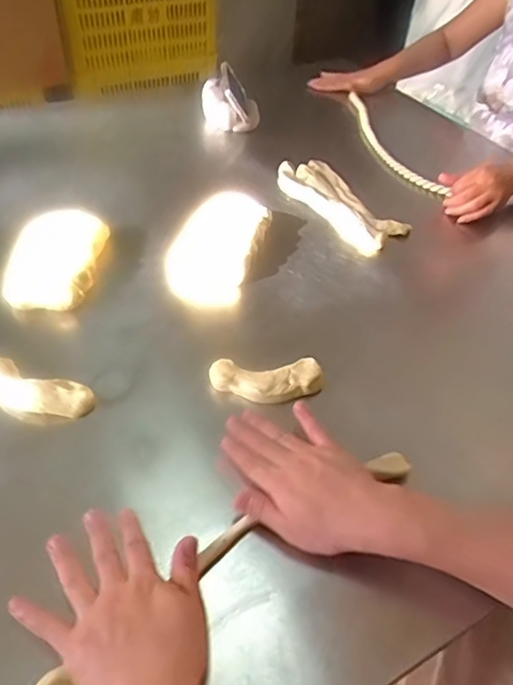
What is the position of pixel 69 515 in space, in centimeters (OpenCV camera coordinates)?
(-18.7, 17.2, 52.7)

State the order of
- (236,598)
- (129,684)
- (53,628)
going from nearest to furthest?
(129,684) < (53,628) < (236,598)

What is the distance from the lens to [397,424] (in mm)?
874

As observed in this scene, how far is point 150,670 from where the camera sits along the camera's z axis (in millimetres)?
371

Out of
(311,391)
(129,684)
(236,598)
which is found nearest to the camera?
(129,684)

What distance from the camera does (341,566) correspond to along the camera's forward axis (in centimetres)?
49.4

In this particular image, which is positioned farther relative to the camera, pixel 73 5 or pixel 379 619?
pixel 73 5

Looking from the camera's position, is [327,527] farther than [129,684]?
Yes

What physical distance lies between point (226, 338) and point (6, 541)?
0.37 m

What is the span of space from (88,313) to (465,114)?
1.45 m

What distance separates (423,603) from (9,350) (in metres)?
0.56

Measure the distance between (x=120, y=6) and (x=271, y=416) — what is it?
1.72 metres

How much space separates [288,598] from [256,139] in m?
0.87

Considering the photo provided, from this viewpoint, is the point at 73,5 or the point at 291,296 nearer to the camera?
the point at 291,296

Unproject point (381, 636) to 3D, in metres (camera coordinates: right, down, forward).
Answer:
(0.107, 0.252, 0.453)

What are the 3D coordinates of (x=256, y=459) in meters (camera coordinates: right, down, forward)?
(0.000, 0.121, 0.550)

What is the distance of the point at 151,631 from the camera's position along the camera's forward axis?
40.3 centimetres

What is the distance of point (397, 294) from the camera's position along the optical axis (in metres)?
0.81

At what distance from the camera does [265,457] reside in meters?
0.54

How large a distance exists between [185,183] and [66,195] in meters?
0.20

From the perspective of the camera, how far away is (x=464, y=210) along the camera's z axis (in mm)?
863

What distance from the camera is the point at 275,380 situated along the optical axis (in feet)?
2.04

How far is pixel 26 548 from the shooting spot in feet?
1.63
